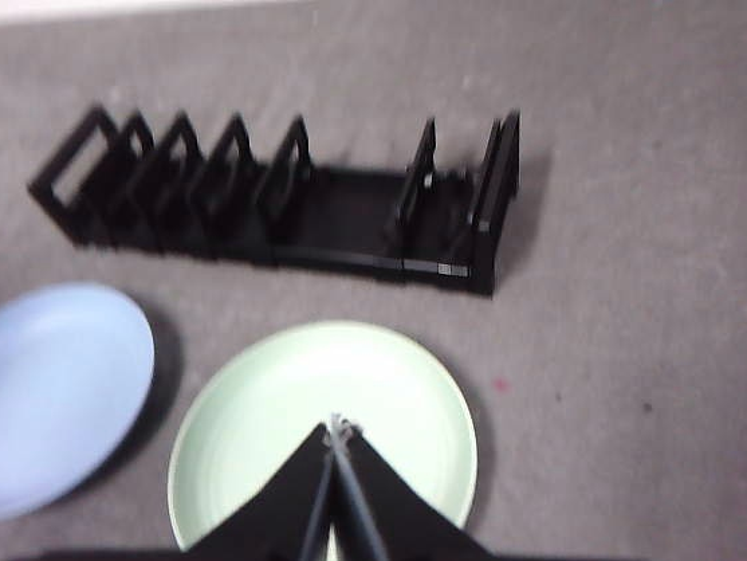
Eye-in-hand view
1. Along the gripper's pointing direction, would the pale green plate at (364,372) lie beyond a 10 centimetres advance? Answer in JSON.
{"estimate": true}
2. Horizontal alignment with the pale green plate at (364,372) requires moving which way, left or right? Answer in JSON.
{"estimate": "right"}
